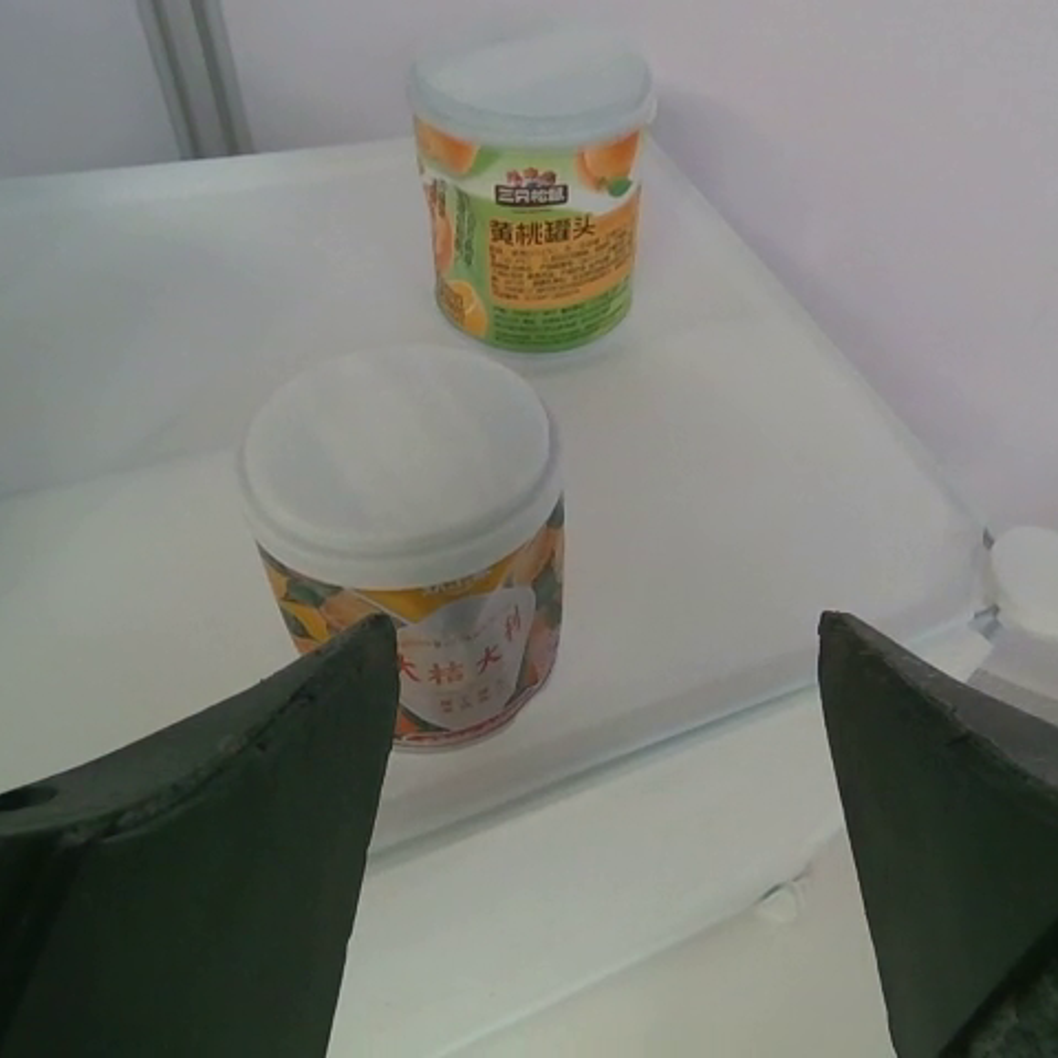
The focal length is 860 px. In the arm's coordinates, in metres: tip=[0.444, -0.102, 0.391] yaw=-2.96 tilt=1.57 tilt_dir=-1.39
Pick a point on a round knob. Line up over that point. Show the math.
Round knob: at (1052, 580)
Where the gripper would land: (565, 825)
Offset right in the picture ≈ 0.138 m
Offset up in the picture ≈ 0.066 m
Picture right, in the arm's axes = (cos(yaw), sin(yaw)) = (cos(-2.96), sin(-2.96)) = (-0.984, -0.181)
Picture up, in the arm's axes = (-sin(yaw), cos(yaw)) = (0.181, -0.984)
Move = offset right * picture right + offset up * picture up = 0.138 * (-0.984, -0.181) + 0.066 * (0.181, -0.984) = (-0.124, -0.090) m
New position = tip + move = (0.444, -0.102) + (-0.124, -0.090) = (0.320, -0.192) m
Length of the move = sqrt((-0.124)^2 + (-0.090)^2) = 0.153 m
Lined up before moving (within 0.02 m)? 0.153 >= 0.02, so no
